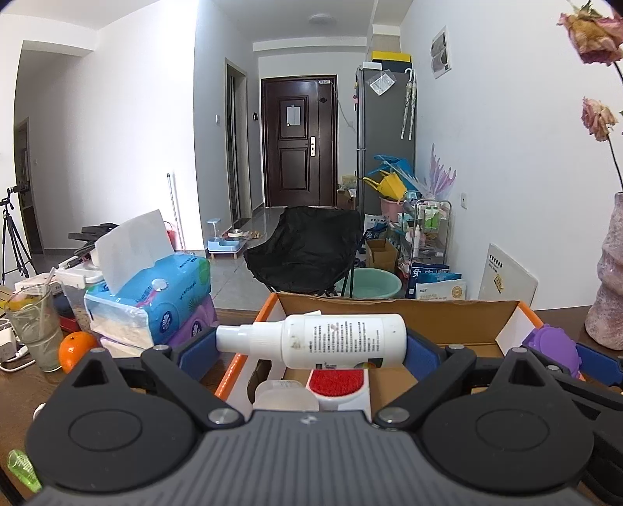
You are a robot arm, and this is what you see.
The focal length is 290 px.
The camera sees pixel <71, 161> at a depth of 237.0 cm.
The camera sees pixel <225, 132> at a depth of 298.9 cm.
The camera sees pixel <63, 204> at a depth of 257.8 cm.
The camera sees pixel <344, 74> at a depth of 374.3 cm.
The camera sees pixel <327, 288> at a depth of 130.9 cm.
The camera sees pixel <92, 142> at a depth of 227.4 cm.
